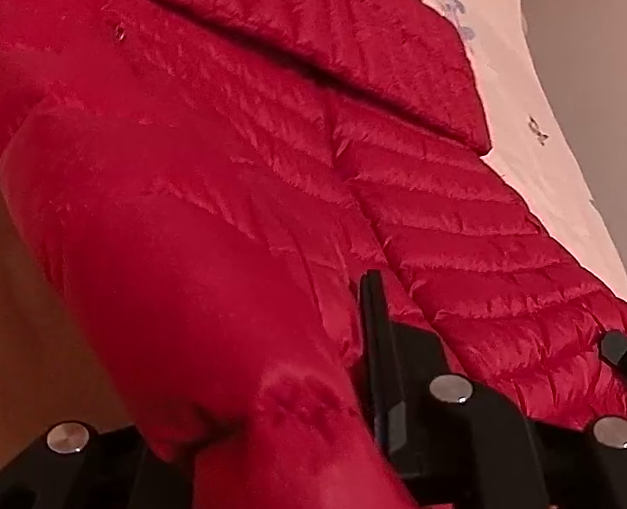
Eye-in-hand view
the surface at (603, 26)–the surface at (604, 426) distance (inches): 56.7
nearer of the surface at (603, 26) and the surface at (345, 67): surface at (345, 67)
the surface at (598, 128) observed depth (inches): 45.8
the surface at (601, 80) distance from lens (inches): 45.7
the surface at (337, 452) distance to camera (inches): 2.4
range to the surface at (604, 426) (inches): 2.9
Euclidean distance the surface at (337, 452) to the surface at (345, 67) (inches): 11.2
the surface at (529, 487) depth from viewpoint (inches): 2.4
